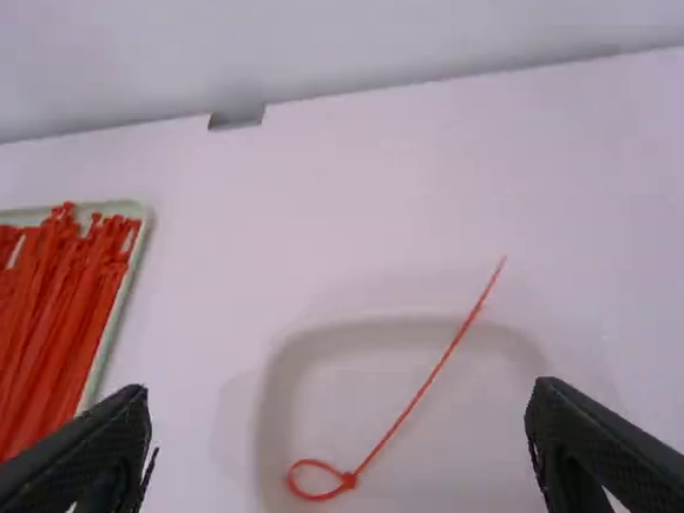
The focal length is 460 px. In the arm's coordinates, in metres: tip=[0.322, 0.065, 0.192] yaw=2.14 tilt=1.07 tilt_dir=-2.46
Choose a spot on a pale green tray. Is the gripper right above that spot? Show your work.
Pale green tray: pixel (133, 214)
Where the gripper would land: (421, 504)
Gap right in the image ≈ -0.258 m
Gap up in the image ≈ 0.259 m
Image right, in the arm's axes = (cos(yaw), sin(yaw)) = (cos(2.14), sin(2.14)) = (-0.539, 0.842)
Image up, in the arm's axes = (-sin(yaw), cos(yaw)) = (-0.842, -0.539)
Move = gap right · image right + gap up · image up = -0.258 · (-0.539, 0.842) + 0.259 · (-0.842, -0.539) = (-0.079, -0.357) m
Goal = tip + move = (0.322, 0.065) + (-0.079, -0.357) = (0.243, -0.292) m
Length of the move = √((-0.079)² + (-0.357)²) = 0.366 m
Lined up (within 0.02 m)? 0.366 ≥ 0.02, so no
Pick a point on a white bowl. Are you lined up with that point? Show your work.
White bowl: pixel (313, 361)
Where the gripper would land: (421, 504)
Gap right in the image ≈ -0.067 m
Gap up in the image ≈ 0.092 m
Image right, in the arm's axes = (cos(yaw), sin(yaw)) = (cos(2.14), sin(2.14)) = (-0.539, 0.842)
Image up, in the arm's axes = (-sin(yaw), cos(yaw)) = (-0.842, -0.539)
Move = gap right · image right + gap up · image up = -0.067 · (-0.539, 0.842) + 0.092 · (-0.842, -0.539) = (-0.041, -0.106) m
Goal = tip + move = (0.322, 0.065) + (-0.041, -0.106) = (0.281, -0.041) m
Length of the move = √((-0.041)² + (-0.106)²) = 0.114 m
Lined up (within 0.02 m)? 0.114 ≥ 0.02, so no
